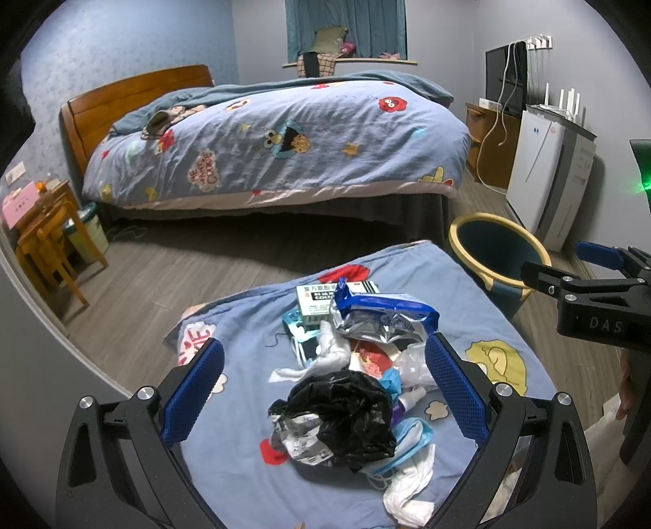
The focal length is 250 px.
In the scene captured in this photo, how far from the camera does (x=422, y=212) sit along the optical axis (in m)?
0.66

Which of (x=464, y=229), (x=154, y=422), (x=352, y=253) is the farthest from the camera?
(x=352, y=253)

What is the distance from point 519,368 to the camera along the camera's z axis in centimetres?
27.1

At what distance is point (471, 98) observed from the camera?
6.722ft

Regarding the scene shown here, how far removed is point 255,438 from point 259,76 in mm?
3683

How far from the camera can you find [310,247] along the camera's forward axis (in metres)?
0.89

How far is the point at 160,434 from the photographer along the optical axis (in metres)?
0.05

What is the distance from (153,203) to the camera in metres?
0.90

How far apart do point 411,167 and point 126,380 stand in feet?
3.13

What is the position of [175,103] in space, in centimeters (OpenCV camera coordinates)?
(-89.4, -98.8, 105.3)

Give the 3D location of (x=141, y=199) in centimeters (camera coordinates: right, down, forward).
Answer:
(-87.0, -32.9, 91.5)

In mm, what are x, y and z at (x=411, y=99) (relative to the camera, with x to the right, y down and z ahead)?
(233, -459, 539)

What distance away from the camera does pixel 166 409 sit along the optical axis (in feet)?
0.19

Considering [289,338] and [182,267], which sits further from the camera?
[182,267]

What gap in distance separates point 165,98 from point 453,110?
9.589 feet

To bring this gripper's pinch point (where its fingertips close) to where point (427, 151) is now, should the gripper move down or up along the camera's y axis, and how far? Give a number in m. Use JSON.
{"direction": "up", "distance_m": 0.294}

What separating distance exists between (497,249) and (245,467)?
703 millimetres

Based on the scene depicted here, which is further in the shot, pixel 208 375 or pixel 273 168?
pixel 273 168

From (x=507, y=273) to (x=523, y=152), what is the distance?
0.77 metres

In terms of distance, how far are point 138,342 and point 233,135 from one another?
0.73 meters

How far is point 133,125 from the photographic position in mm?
993

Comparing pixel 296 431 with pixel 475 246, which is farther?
pixel 475 246

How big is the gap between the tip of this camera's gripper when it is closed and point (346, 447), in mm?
142

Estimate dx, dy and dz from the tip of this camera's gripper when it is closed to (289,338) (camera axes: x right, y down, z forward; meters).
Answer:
(-0.053, 0.069, 0.229)

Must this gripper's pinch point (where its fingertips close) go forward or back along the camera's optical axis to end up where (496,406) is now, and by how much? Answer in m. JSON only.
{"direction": "back", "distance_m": 0.073}

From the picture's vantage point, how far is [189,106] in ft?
3.10

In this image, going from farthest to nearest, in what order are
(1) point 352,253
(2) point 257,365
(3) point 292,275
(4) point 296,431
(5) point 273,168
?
(1) point 352,253 → (3) point 292,275 → (5) point 273,168 → (2) point 257,365 → (4) point 296,431
